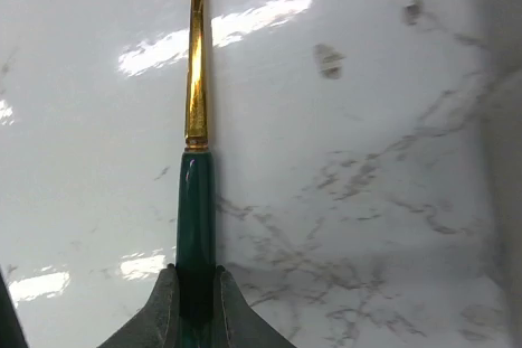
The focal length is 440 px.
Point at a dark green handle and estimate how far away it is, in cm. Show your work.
Location: (197, 188)
Endpoints: (176, 266), (215, 266)
Apparent size = 215 - 176 = 39 px
Real size ~ 1.3 cm
Distance = focal length * real size / apparent size = 440 * 1.3 / 39 = 14.7 cm
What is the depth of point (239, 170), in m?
0.142
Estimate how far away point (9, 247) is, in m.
0.172
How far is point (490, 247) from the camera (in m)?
0.129
